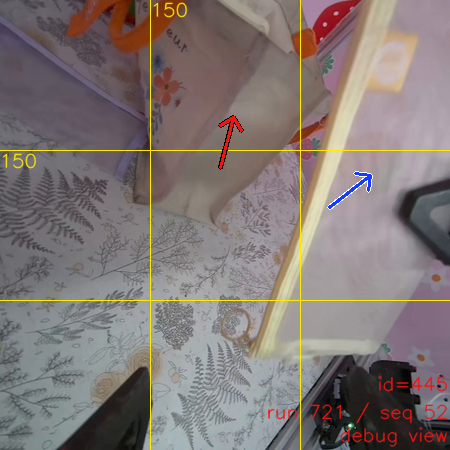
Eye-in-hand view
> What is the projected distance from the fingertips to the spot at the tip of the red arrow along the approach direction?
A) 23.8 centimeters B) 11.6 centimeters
A
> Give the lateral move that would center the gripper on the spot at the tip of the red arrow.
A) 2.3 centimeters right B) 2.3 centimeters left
B
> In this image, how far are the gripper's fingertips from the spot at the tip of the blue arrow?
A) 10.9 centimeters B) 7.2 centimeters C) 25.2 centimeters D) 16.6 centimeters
A
